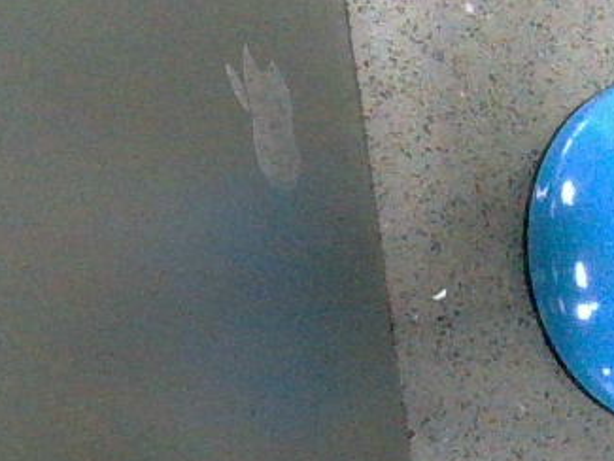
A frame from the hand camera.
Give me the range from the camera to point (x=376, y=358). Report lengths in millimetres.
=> 238 millimetres from the camera.
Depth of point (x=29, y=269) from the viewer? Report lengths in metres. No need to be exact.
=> The depth is 0.09 metres.
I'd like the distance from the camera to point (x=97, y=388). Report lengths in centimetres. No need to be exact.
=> Its depth is about 10 centimetres.
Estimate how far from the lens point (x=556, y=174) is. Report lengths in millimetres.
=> About 294 millimetres from the camera.
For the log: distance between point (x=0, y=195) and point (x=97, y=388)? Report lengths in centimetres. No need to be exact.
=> About 3 centimetres apart.
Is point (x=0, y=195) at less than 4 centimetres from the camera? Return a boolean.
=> false
